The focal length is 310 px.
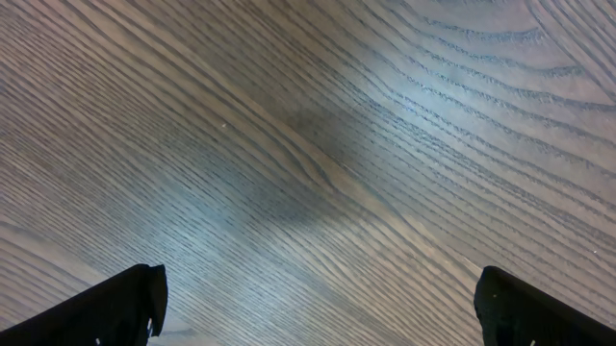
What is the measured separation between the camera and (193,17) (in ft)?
0.55

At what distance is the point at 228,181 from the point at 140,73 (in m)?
0.08

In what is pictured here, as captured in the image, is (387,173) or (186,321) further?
(186,321)

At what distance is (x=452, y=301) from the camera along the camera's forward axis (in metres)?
0.21

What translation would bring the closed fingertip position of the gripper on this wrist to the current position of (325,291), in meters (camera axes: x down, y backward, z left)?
(0.047, -0.119, -0.013)

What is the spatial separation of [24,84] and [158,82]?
0.259 feet

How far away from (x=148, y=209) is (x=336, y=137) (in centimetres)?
12.8

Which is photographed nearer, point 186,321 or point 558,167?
point 558,167

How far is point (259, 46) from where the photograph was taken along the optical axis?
0.557ft

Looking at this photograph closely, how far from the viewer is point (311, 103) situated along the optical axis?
0.583 ft

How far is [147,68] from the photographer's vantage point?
0.17 meters

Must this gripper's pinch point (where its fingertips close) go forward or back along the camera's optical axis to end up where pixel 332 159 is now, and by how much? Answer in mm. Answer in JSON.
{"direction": "forward", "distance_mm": 92}

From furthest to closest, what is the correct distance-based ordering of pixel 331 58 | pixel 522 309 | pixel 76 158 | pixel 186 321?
pixel 186 321, pixel 76 158, pixel 331 58, pixel 522 309

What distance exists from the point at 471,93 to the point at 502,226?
0.09 metres

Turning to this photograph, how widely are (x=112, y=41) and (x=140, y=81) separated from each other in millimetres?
25

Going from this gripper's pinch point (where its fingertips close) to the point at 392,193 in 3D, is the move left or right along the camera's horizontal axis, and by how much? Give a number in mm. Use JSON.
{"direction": "right", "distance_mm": 52}

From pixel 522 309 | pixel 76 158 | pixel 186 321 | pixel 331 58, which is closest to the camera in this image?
pixel 522 309

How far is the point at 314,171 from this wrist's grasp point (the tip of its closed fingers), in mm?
101

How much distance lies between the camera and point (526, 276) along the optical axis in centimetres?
20.7

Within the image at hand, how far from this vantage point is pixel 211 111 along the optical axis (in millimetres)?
181

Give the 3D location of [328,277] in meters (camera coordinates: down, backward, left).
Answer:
(0.070, -0.211, -0.013)

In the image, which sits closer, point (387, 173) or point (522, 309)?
point (522, 309)

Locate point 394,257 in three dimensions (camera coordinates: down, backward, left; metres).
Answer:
(0.055, -0.205, -0.056)

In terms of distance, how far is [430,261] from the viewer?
0.20 metres

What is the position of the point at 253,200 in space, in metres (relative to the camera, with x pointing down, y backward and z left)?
(0.017, -0.196, 0.035)

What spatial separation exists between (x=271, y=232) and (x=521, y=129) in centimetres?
16.1

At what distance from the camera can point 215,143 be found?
186 millimetres
